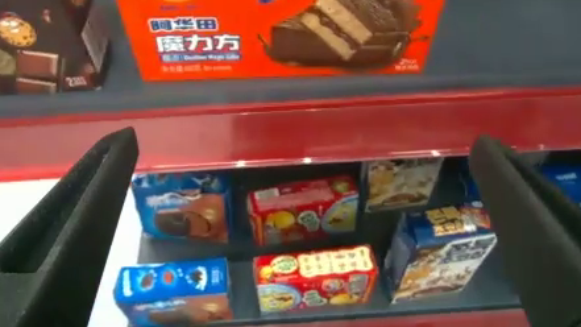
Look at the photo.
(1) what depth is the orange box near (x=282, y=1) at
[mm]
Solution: Somewhere near 207 mm.
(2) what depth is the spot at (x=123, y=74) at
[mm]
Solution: Somewhere near 237 mm.
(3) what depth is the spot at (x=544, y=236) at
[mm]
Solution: Somewhere near 94 mm.
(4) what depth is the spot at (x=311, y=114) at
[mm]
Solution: Somewhere near 231 mm.
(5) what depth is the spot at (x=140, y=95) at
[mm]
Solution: Somewhere near 231 mm.
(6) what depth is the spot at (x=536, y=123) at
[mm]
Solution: Somewhere near 245 mm.
